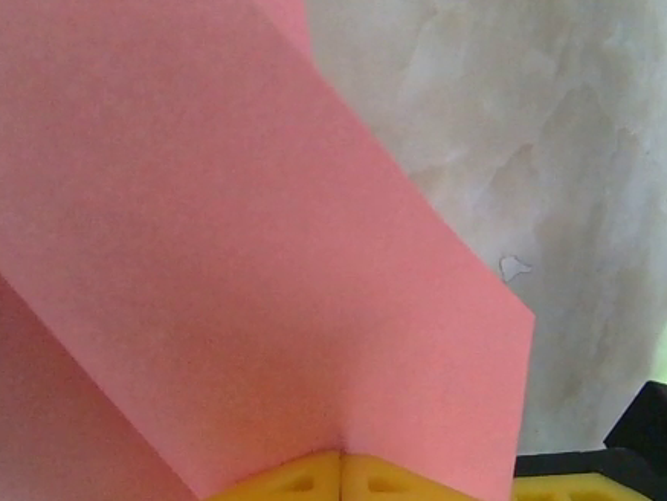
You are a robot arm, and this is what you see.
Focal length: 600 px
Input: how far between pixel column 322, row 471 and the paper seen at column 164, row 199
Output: About 43 millimetres apart.
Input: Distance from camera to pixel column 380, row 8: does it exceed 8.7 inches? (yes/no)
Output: No.
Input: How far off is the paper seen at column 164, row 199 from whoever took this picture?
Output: Somewhere near 70 millimetres.
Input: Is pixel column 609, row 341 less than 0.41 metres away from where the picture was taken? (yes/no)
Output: Yes.
